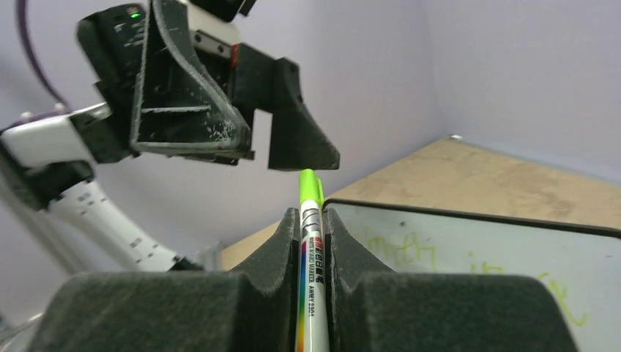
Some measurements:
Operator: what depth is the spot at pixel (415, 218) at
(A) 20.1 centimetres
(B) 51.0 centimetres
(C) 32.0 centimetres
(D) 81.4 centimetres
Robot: C
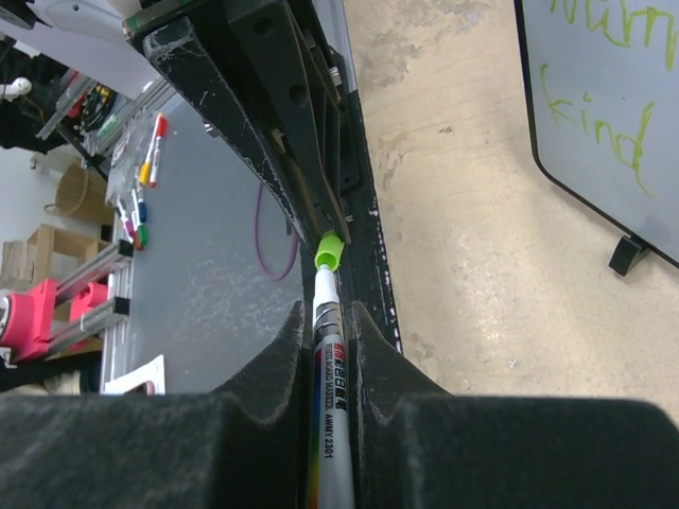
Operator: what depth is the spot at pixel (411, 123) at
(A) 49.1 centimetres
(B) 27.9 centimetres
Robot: A
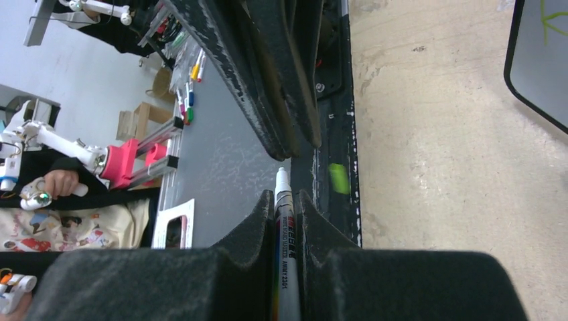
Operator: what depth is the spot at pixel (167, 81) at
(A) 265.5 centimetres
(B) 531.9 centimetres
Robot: A
